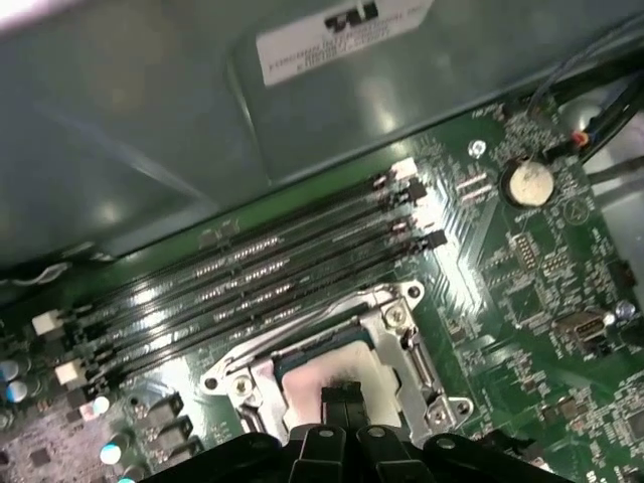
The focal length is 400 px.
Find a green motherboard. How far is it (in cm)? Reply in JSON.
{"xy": [526, 316], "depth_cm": 17.8}
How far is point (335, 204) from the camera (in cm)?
16.9
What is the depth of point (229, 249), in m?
0.17
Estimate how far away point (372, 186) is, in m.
0.17
